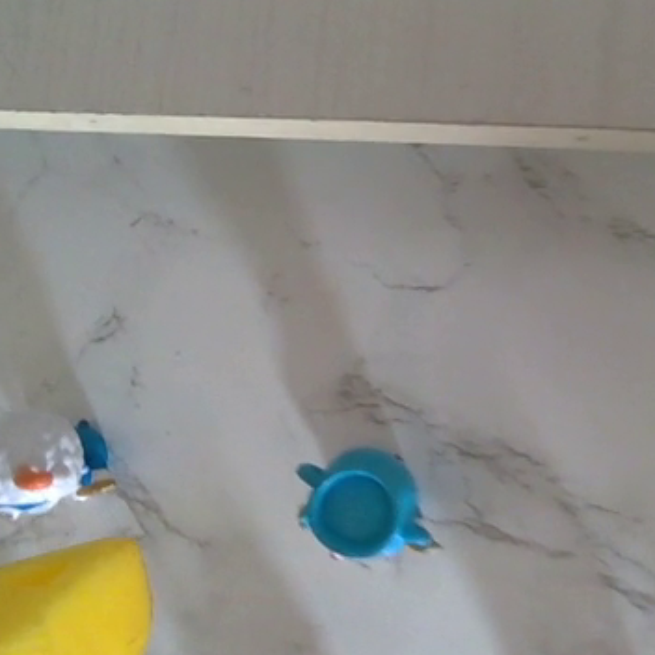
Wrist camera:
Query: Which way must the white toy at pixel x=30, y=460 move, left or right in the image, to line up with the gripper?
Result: Right.
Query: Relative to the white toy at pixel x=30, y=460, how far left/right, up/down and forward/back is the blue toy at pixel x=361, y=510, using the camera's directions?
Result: Right: 92 mm; down: 9 mm; back: 15 mm.
